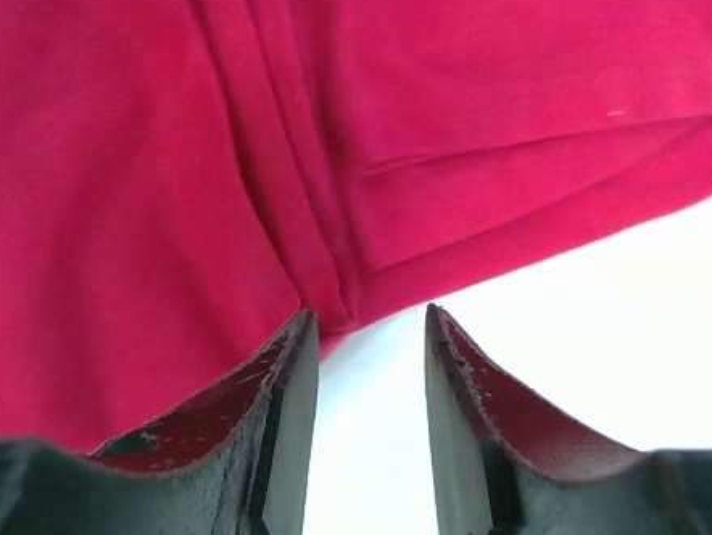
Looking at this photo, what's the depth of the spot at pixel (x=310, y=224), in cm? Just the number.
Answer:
18
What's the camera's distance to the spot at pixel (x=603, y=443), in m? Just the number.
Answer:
0.08
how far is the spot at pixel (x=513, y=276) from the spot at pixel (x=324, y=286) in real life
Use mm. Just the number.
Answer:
77
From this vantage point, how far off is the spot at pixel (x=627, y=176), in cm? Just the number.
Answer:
23
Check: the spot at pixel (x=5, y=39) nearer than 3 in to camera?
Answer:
no
